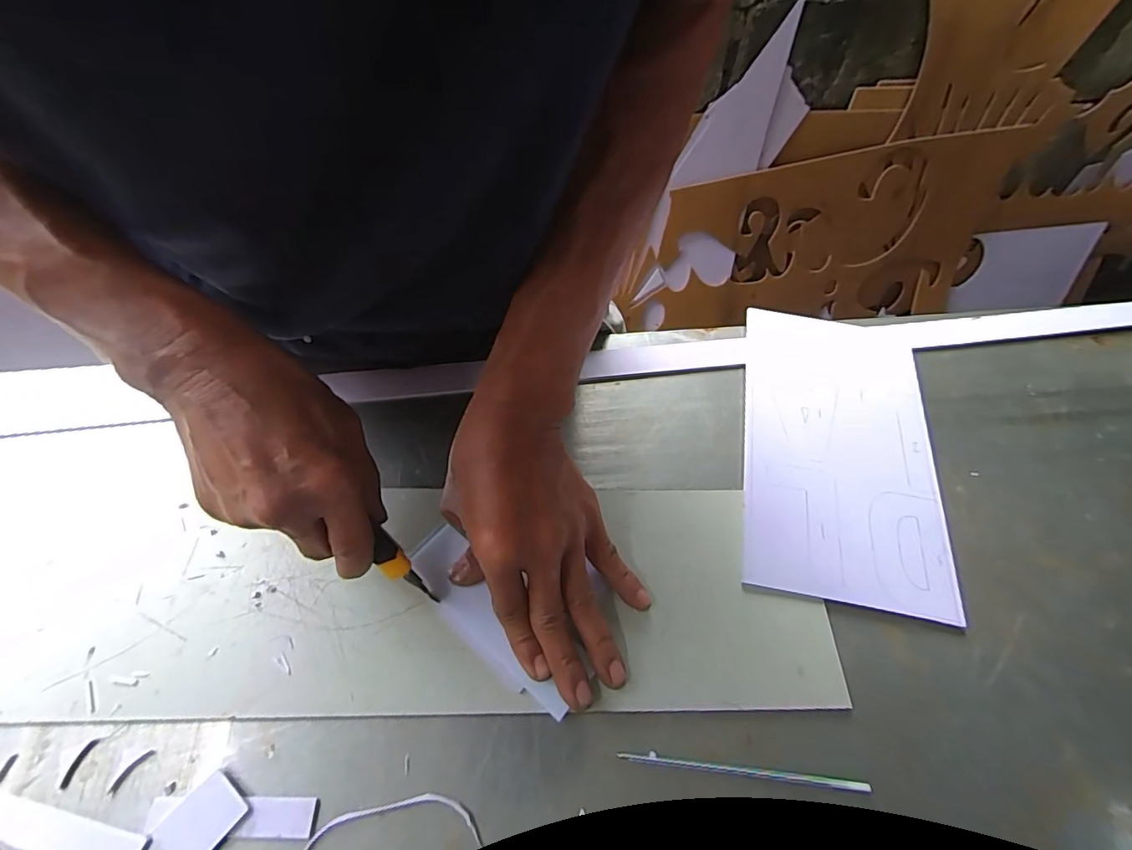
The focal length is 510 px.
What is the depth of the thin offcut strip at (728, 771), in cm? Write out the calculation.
Edge pixels: (617, 753), (871, 789)
Actual size ≈ 14.2 cm
Size in pixels = √((871 - 617)² + (789 - 753)²) = 257 px
Depth = focal length · actual size / size in pixels = 510 · 14.2 / 257 = 28.2 cm
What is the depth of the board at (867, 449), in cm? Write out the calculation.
Edge pixels: (853, 325), (853, 605)
Actual size ≈ 21.4 cm
Size in pixels = 605 - 325 = 280 px
Depth = focal length · actual size / size in pixels = 510 · 21.4 / 280 = 39.0 cm
